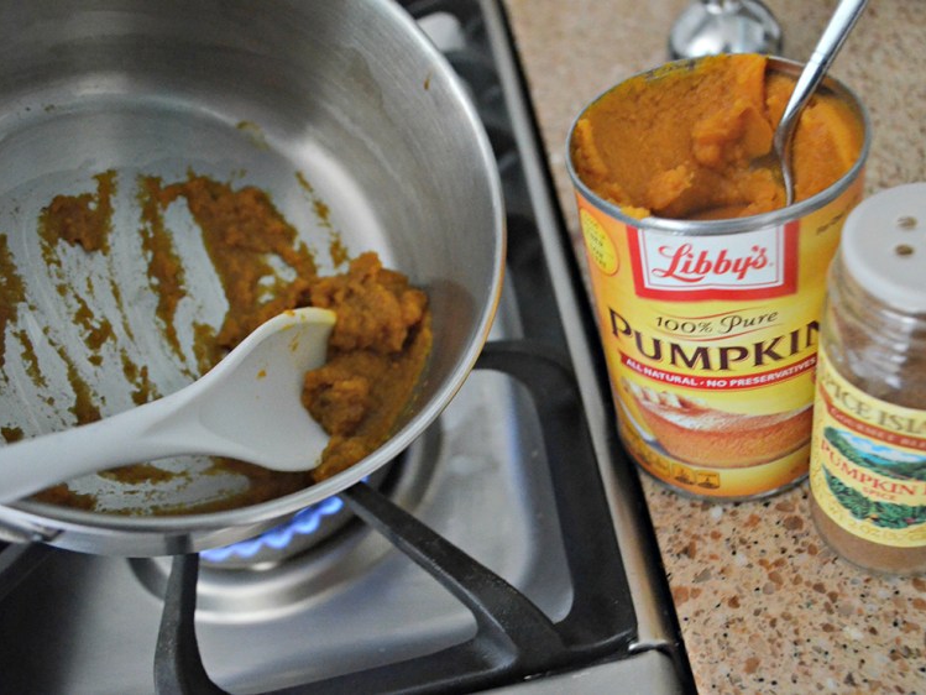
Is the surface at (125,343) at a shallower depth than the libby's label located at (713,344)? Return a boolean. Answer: false
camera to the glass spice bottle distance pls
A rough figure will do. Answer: approx. 12 in
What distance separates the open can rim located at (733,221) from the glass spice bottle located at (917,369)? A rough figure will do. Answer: approx. 2 in
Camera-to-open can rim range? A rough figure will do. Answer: approx. 13 in
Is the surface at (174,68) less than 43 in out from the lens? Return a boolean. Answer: true
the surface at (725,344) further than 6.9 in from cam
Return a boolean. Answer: true
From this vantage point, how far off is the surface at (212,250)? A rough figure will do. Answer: approx. 20 in
